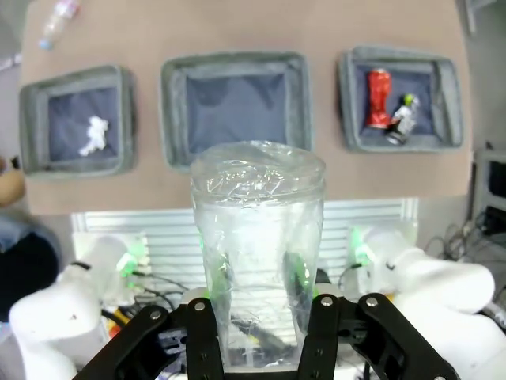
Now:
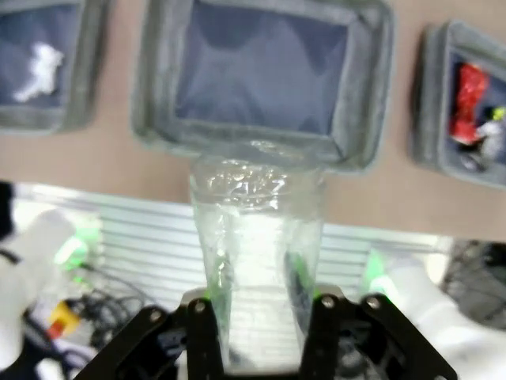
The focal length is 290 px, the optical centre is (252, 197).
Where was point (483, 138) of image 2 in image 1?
[400, 120]
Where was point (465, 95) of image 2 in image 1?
[375, 93]
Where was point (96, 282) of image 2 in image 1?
[146, 283]
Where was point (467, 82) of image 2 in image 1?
[374, 84]
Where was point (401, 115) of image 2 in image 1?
[333, 121]
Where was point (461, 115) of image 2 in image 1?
[374, 109]
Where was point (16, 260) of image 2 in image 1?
[88, 267]
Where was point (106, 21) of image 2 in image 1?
[133, 98]
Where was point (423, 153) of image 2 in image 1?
[348, 142]
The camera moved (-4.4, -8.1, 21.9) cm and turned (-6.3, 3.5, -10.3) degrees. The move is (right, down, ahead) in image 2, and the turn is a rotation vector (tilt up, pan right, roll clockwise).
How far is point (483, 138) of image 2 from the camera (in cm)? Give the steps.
In image 1: (400, 120)
Lens distortion: too large to triangulate
Estimated depth ≈ 34.2 cm
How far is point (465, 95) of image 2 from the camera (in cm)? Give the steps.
In image 1: (375, 93)
Lens distortion: too large to triangulate
Estimated depth ≈ 32.1 cm
